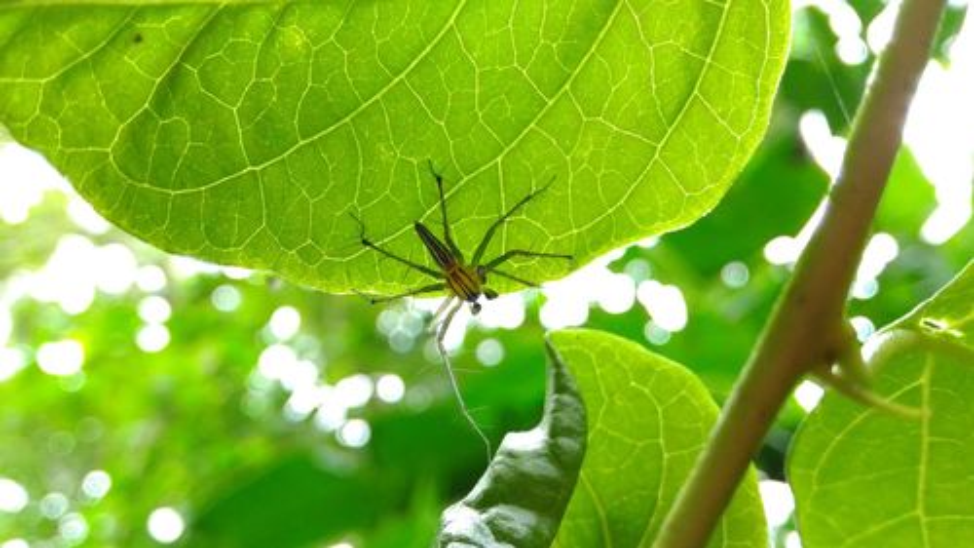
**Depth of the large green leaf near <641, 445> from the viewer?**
Approximately 6.4 inches.

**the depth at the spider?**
Approximately 7.5 inches.

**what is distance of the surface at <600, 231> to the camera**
Approximately 6.3 inches.

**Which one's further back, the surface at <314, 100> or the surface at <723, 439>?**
The surface at <314, 100>.

